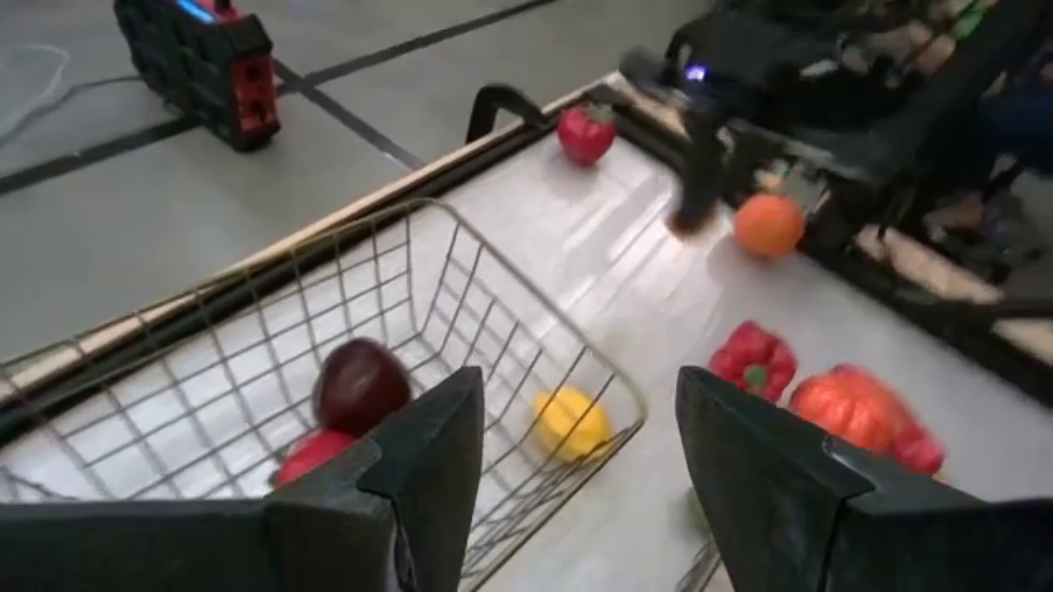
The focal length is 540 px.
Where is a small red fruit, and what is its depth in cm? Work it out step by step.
Position in the image: (584, 132)
Opposite edges: (582, 107), (593, 165)
Span in pixels = √((593 − 582)² + (165 − 107)²) = 59 px
Actual span ≈ 7.2 cm
Distance from the camera = focal length × actual span ÷ span in pixels = 540 × 7.2 ÷ 59 = 65.9 cm
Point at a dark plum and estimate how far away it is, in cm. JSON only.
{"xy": [364, 387], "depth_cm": 35.1}
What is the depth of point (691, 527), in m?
0.42
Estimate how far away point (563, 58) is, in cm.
292.7
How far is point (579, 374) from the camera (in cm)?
48.3
